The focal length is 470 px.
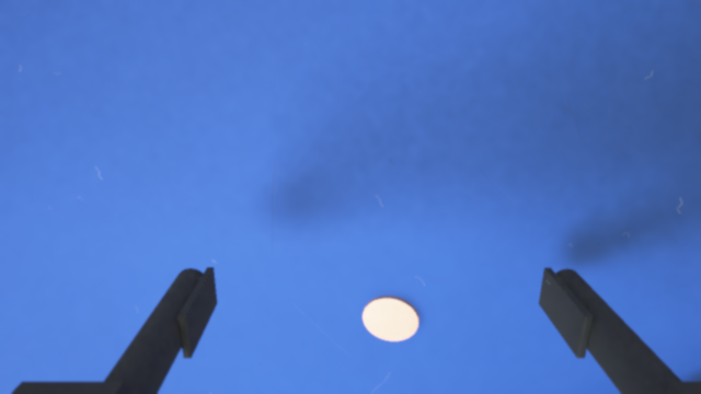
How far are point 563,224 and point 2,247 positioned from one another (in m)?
0.220

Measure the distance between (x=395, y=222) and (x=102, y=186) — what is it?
108 mm

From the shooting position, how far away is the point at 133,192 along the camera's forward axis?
0.170m

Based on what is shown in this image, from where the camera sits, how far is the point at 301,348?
193 millimetres

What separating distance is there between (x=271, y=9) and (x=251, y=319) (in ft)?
0.393

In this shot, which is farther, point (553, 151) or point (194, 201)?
point (194, 201)

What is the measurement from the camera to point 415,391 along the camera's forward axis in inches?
7.58

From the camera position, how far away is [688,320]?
15.3cm

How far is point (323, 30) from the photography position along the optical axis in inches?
5.13

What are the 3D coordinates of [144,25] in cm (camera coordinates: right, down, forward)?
(-6.2, -5.1, 13.9)

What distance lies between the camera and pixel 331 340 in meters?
0.188

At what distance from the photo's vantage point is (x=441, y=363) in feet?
0.598

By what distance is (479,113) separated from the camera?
0.133 metres

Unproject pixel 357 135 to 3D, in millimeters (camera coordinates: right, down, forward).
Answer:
(2, -19, 143)

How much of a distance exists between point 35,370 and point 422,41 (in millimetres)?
247

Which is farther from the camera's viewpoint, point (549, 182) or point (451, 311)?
point (451, 311)

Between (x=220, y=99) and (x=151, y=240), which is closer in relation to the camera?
(x=220, y=99)
